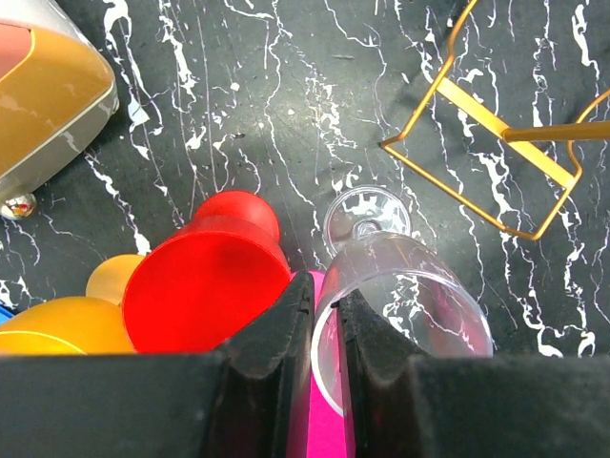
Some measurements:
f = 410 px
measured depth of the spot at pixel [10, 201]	28.1 centimeters
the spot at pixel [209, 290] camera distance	21.2 centimeters
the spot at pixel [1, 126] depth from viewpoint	19.6 centimeters
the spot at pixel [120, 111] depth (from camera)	33.5 centimeters
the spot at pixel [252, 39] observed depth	33.3 centimeters
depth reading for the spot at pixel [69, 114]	23.5 centimeters
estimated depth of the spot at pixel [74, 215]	34.8 centimeters
